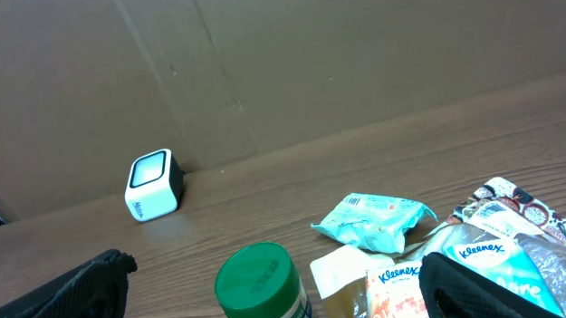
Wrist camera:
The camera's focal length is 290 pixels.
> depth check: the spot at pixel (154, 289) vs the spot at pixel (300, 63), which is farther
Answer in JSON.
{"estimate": "spot at pixel (300, 63)"}
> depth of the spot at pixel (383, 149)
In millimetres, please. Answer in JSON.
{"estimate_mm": 495}
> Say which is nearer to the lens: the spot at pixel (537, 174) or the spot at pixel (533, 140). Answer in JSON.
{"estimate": "spot at pixel (537, 174)"}
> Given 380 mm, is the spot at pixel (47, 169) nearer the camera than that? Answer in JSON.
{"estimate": false}
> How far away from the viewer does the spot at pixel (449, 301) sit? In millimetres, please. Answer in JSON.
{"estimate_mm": 81}
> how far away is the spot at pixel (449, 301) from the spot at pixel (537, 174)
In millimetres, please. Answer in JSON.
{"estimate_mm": 351}
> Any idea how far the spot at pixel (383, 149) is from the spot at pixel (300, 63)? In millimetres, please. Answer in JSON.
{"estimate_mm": 223}
